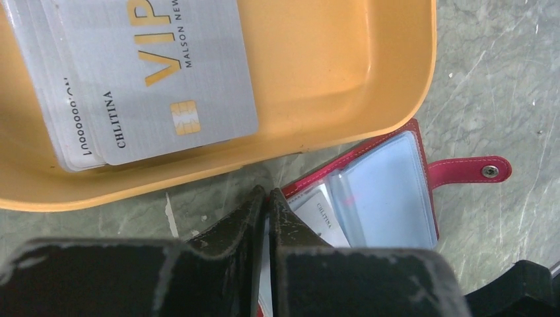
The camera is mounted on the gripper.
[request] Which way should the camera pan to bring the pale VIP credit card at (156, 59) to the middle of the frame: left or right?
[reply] Left
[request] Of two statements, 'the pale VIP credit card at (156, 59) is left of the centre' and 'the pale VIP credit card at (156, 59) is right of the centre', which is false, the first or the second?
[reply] The second
